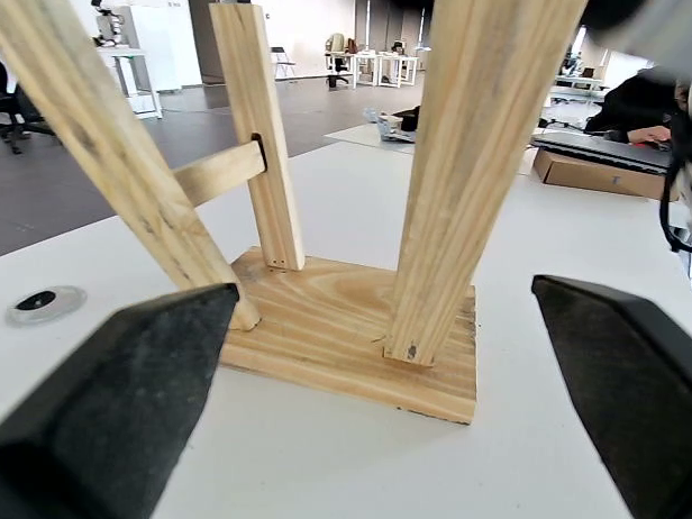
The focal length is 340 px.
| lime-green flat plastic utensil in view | false |
| measured depth of point [280, 273] | 0.319 m |
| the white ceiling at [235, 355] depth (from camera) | not visible |
| seat board position in the image | [348, 353] |
